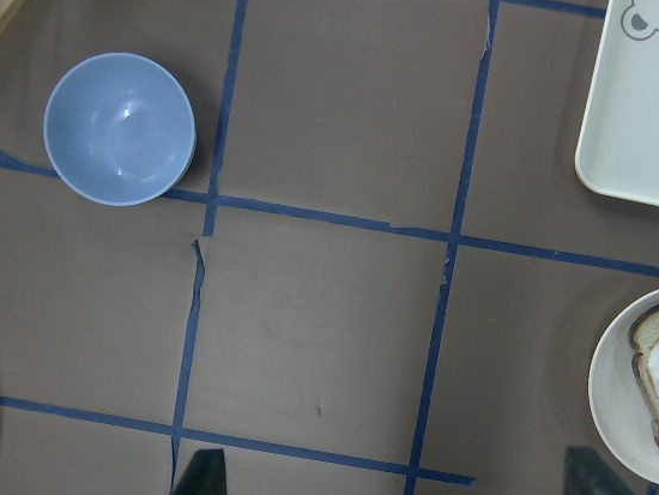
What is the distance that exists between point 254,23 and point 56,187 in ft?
0.841

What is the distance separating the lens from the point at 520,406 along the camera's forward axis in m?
0.546

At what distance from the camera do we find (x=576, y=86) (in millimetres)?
538

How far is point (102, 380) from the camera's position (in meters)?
0.567

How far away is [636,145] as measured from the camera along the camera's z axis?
21.05 inches

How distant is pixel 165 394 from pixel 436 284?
295 millimetres

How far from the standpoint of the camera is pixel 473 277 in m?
0.546

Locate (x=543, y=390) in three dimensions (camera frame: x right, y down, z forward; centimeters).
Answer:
(21.4, 14.3, 54.4)

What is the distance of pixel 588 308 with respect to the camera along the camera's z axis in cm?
54.1

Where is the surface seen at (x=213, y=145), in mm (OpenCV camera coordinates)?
(-115, -101, 558)

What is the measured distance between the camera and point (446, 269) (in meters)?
0.548

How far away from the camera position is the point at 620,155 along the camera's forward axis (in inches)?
21.09

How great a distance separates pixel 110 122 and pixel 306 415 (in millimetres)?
347

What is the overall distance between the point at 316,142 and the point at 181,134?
13.1 cm

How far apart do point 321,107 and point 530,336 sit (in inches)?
12.11

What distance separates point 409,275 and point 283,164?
16.6cm

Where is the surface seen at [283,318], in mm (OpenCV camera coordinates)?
(-46, 71, 557)

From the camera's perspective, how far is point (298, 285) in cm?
55.5
